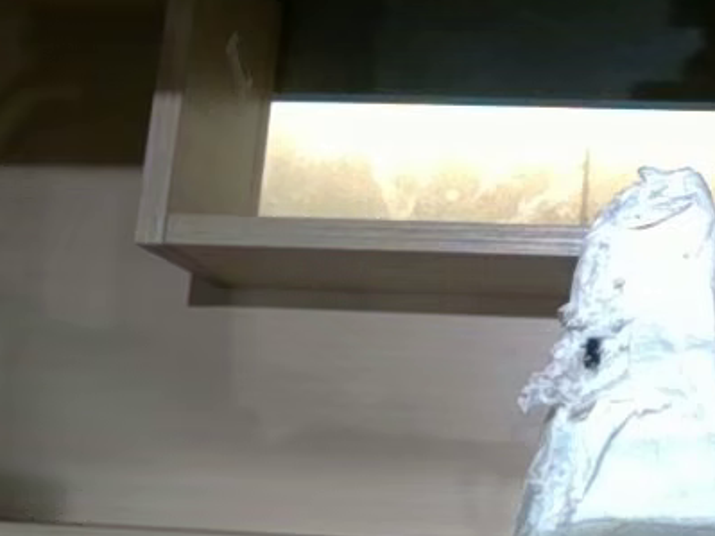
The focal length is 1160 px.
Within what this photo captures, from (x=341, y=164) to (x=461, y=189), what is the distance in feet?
0.287

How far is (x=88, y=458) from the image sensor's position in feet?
2.634

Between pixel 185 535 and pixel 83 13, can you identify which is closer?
pixel 185 535

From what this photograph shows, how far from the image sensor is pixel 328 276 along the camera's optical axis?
0.730 meters

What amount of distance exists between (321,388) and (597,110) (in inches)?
10.24

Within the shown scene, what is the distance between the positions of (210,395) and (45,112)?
234mm

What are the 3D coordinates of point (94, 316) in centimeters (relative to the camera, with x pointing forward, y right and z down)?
(82.1, -16.6, 3.2)

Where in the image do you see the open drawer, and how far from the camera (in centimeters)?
(183, 416), 79.0 centimeters

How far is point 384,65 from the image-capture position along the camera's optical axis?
833 millimetres

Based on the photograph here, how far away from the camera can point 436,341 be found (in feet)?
2.478

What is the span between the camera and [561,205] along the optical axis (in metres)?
0.774

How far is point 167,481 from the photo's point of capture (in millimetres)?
784

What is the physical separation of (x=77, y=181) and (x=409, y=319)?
250 millimetres

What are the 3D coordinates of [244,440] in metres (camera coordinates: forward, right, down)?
(0.775, -0.067, 0.110)

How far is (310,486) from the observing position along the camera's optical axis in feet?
2.485

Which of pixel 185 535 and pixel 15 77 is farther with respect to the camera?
pixel 15 77

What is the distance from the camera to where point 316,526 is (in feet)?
2.464
